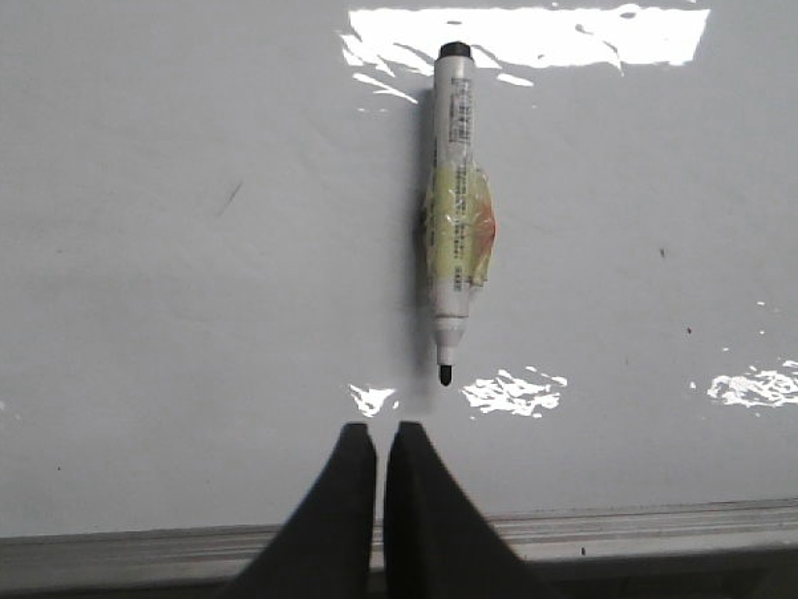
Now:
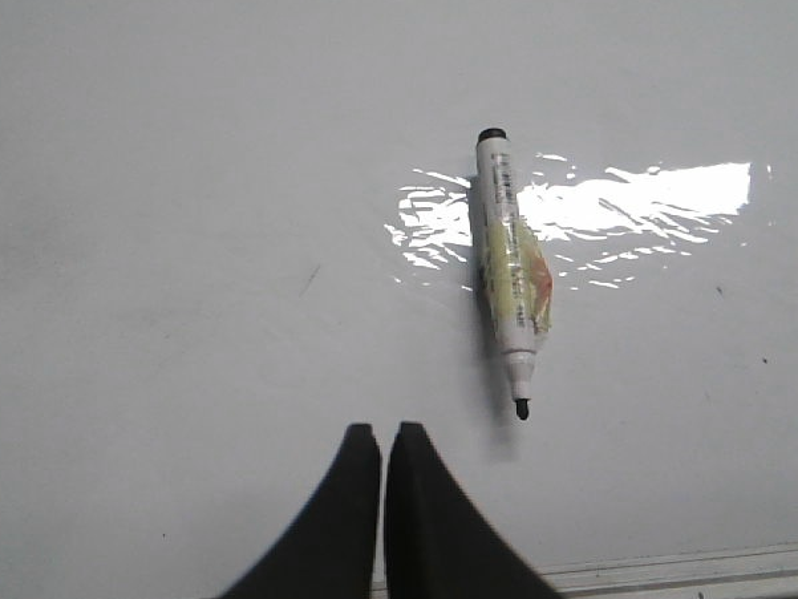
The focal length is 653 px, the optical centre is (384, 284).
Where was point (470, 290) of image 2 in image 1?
[407, 227]
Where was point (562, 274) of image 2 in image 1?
[507, 219]
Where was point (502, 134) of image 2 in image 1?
[467, 52]
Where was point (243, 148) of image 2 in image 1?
[153, 16]
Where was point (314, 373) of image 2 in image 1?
[228, 308]
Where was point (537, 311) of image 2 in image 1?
[475, 268]
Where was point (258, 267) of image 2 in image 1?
[168, 176]
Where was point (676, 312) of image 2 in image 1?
[614, 273]
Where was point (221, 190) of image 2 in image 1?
[124, 71]
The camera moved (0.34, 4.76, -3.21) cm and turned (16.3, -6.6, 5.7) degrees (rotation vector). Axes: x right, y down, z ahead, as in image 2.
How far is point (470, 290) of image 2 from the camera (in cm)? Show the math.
Same point in image 1: (407, 227)
Lens distortion: small
Without the rotation = (407, 227) rotated by (-16.3, 6.6, -5.7) degrees = (488, 409)
Parallax in y = 409 - 290 = 119 px
Pixels from centre = 409 - 284 = 125 px
Depth = (focal length * move down - pixels from centre * move ahead) / parallax = (653 * 4.76 - 125 * (-3.21)) / 119 = (3108.28 - (-401.25)) / 119 = 3509.53 / 119 = 29.5 cm
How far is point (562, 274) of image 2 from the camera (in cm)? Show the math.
Same point in image 1: (507, 219)
Lens distortion: small
Without the rotation = (507, 219) rotated by (-16.3, 6.6, -5.7) degrees = (591, 391)
Parallax in y = 391 - 274 = 117 px
Pixels from centre = 391 - 284 = 107 px
Depth = (focal length * move down - pixels from centre * move ahead) / parallax = (653 * 4.76 - 107 * (-3.21)) / 117 = (3108.28 - (-343.47)) / 117 = 3451.75 / 117 = 29.5 cm
